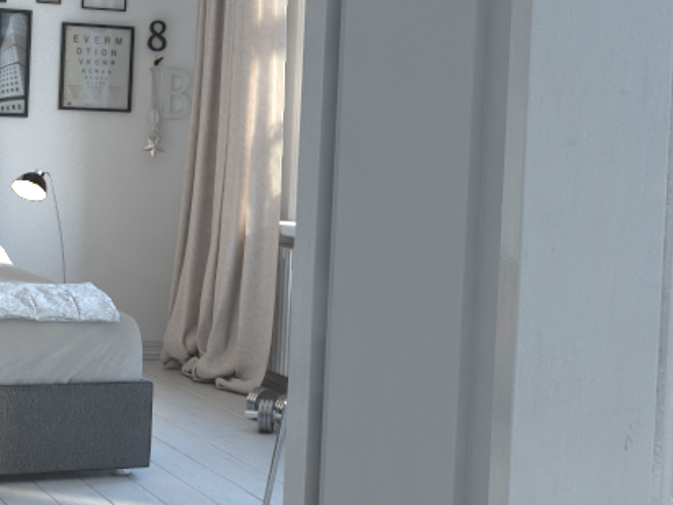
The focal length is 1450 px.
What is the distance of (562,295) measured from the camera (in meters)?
1.15

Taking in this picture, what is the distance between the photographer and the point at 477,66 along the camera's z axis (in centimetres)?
119

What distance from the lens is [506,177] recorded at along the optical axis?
3.78 feet

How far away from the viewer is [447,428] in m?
1.22

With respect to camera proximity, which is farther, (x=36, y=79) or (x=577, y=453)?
(x=36, y=79)

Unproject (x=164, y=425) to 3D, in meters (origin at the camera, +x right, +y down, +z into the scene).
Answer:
(-0.66, 0.67, 5.62)

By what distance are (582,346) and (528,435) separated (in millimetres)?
80

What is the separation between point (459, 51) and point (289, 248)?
5.03 m

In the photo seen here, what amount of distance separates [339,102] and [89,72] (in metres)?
5.57

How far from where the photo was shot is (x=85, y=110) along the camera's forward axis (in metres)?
6.81

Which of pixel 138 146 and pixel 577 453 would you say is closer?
pixel 577 453

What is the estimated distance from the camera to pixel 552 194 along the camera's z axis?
3.73ft

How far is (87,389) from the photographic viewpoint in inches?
183

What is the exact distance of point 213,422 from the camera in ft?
18.8

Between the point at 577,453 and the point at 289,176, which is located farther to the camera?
the point at 289,176

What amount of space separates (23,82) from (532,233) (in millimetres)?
5802

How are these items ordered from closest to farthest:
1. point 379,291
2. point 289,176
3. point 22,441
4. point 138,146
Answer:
point 379,291 → point 22,441 → point 289,176 → point 138,146

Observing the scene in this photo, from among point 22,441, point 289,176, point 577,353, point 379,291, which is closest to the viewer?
point 577,353

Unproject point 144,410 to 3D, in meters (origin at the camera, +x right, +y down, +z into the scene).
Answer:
(-0.63, 0.52, 4.76)

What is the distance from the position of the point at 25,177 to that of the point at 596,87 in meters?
5.17

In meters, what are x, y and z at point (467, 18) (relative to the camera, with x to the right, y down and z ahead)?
(0.11, -0.19, 1.19)

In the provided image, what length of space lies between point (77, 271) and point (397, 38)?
227 inches

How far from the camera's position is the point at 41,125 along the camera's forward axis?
22.1 feet
